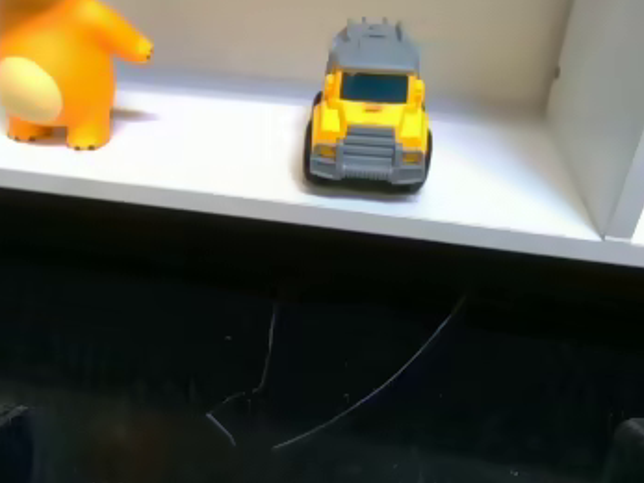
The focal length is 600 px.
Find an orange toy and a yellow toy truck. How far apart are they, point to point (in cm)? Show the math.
Orange toy: at (56, 32), depth ≈ 30.8 cm
Yellow toy truck: at (370, 142), depth ≈ 28.4 cm
Gap across the image ≈ 17.0 cm
Depth gap = 30.8 - 28.4 = 2.4 cm
Total distance = √(gap across the image² + depth gap²) = √(17.0² + 2.4²) = 17.2 cm
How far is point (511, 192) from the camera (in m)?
0.320
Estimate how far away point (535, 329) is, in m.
0.365
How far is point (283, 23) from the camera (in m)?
0.447
